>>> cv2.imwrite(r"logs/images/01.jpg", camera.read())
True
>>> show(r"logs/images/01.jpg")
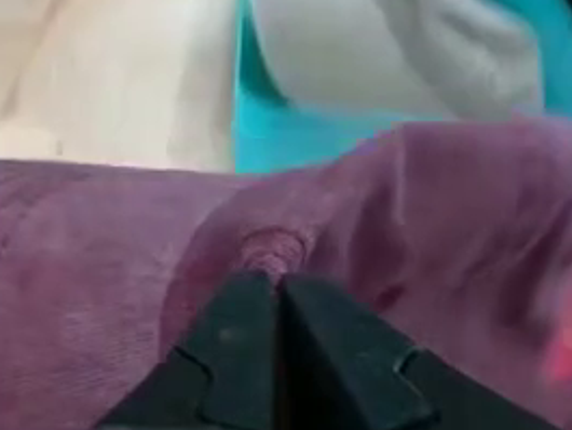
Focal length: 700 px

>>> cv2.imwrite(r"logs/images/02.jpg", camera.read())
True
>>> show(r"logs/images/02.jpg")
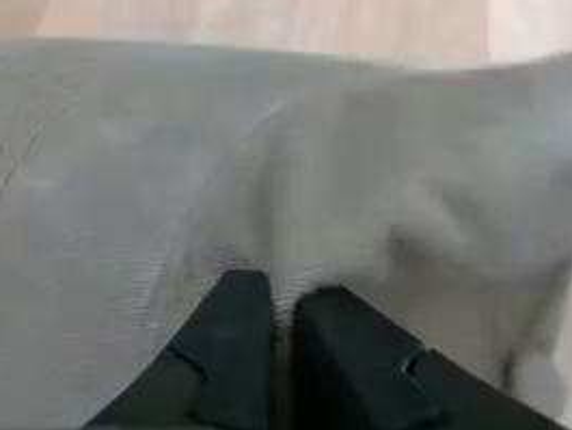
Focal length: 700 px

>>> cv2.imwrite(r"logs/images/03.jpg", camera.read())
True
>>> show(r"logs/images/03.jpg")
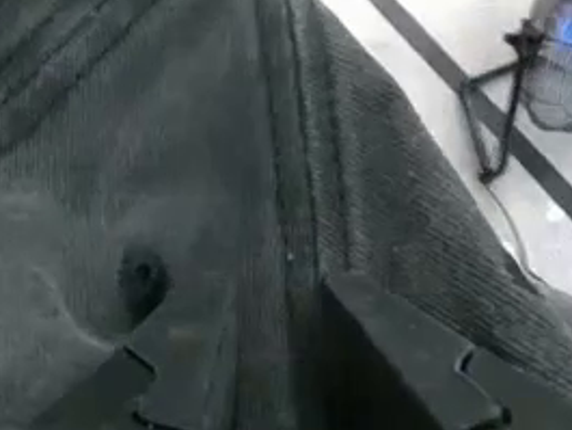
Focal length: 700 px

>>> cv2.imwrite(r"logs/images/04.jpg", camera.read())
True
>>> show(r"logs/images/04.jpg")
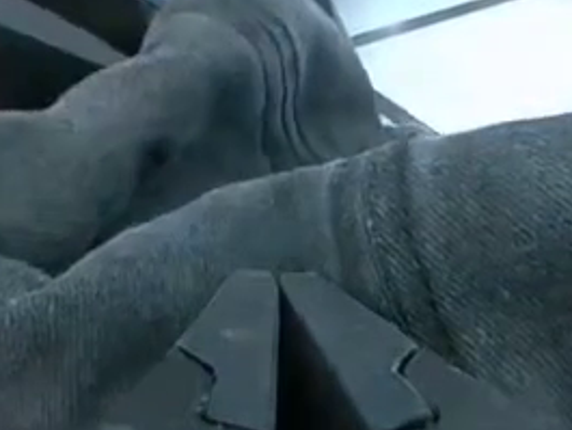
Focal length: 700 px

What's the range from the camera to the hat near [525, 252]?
Roughly 10.1 cm.
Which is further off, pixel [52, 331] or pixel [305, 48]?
Pixel [305, 48].
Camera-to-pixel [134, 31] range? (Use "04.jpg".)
Roughly 16.8 cm.
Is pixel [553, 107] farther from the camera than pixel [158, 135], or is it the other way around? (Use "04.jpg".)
Pixel [553, 107].
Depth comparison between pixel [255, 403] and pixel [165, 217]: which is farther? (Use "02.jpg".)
Pixel [165, 217].
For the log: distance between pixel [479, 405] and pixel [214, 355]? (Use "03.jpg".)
Roughly 2.7 cm.
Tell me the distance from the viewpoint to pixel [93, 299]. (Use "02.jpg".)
Roughly 12.0 cm.
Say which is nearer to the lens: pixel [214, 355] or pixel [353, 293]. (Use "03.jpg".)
Pixel [214, 355].
